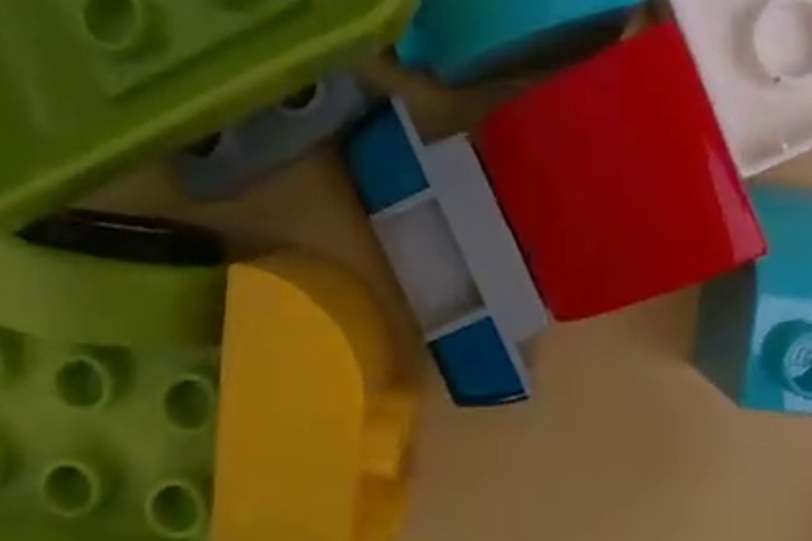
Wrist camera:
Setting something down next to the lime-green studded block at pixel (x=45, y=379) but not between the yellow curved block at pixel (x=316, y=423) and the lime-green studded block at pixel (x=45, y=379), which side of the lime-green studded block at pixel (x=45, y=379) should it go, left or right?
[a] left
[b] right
a
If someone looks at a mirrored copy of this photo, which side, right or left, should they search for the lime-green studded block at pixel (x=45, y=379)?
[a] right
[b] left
a
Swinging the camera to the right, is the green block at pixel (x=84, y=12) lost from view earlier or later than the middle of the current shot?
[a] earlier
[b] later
a
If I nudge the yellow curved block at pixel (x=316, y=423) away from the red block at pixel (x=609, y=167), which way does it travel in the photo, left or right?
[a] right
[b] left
b
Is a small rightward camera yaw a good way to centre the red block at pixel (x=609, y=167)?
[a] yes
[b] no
a
